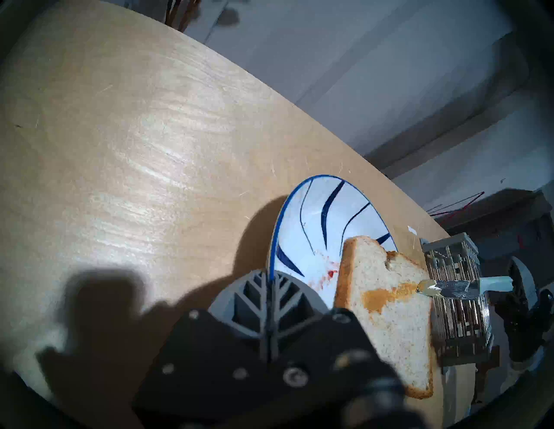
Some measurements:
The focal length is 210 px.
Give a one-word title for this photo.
Breadmaking

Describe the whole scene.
A gripper holds the edge of a white plate with blue stripes above a light wooden table. Next to it is a slice of bread with a brown spread on it, and a utensil with a pale blue handle is touching the spread. A metal rack-like object stands behind the bread.

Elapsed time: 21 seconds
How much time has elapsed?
21 seconds have elapsed.

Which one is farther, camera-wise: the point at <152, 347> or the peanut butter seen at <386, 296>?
The peanut butter seen at <386, 296>

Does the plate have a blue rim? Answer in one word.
Yes

